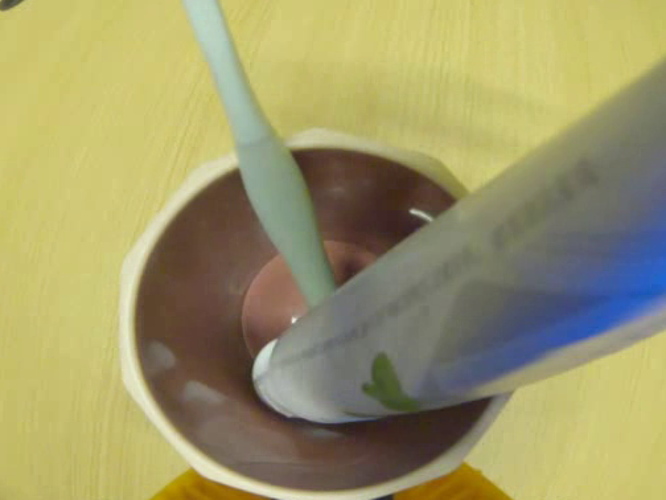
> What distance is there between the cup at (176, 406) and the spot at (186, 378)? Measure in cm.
1.1 cm
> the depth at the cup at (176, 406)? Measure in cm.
7.6 cm
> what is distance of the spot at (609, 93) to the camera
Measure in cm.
20.8 cm
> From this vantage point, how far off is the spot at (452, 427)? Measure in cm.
7.3 cm
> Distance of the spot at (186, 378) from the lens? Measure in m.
0.086 m
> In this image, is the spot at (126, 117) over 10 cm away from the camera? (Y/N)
Y
